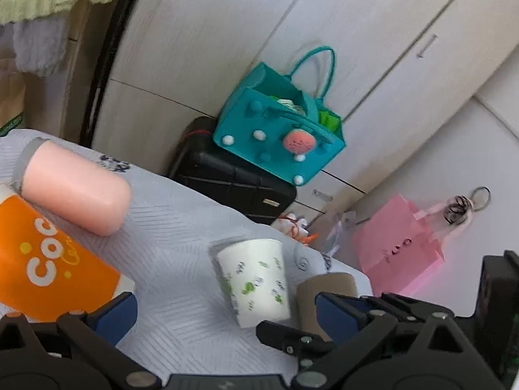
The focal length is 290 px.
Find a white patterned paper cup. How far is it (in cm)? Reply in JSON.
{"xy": [251, 265], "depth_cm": 27.6}
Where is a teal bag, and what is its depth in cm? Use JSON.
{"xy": [295, 140], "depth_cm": 62.8}
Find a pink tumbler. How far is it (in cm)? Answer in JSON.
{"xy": [53, 177], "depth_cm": 21.6}
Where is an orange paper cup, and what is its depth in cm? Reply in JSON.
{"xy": [7, 251], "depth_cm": 15.1}
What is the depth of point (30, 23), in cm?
48.5
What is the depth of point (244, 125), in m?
0.652
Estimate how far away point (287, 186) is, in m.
0.788
